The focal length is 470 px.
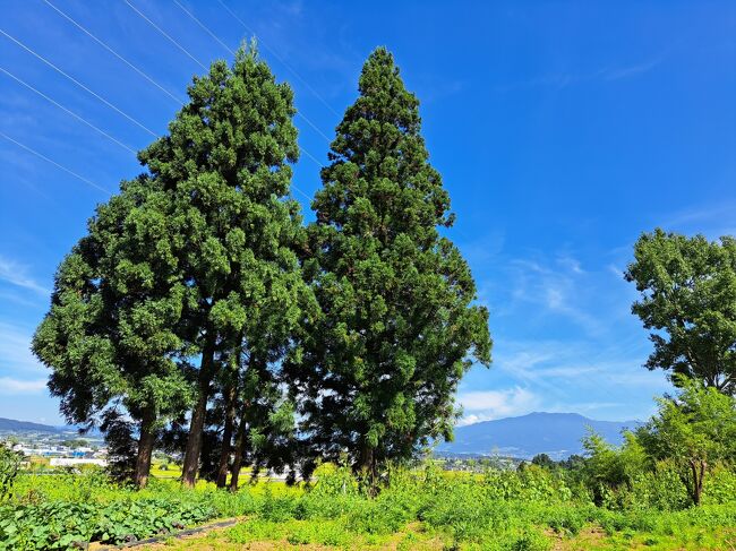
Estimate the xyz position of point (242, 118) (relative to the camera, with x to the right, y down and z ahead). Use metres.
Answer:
(-4.20, -5.28, 15.81)

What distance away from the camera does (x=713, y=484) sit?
14359 mm

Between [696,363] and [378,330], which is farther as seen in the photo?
[696,363]

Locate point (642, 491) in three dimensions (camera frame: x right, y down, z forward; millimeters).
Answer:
(7904, 6226, 13562)

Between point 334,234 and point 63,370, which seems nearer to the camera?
point 63,370

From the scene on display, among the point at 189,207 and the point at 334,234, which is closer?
the point at 189,207

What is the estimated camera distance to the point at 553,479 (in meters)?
13.8

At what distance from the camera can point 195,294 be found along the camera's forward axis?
13.6 m

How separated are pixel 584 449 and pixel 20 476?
16259 millimetres

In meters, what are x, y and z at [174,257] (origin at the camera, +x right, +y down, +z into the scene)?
(-5.49, -0.52, 13.41)

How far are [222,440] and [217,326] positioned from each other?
5.41 m

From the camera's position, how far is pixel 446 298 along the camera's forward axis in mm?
15914

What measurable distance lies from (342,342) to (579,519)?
8.26 metres

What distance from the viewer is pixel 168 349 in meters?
13.5

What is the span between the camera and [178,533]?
7.65m

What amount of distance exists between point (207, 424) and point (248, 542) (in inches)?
387

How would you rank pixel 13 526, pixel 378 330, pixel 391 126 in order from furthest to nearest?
pixel 391 126
pixel 378 330
pixel 13 526

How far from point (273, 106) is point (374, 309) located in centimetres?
807

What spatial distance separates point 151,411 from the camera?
1368cm

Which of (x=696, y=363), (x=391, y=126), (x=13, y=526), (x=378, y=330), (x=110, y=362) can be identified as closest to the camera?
(x=13, y=526)

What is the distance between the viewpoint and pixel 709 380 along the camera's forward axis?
2348 centimetres

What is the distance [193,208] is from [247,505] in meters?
8.15

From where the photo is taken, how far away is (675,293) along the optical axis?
24.4m
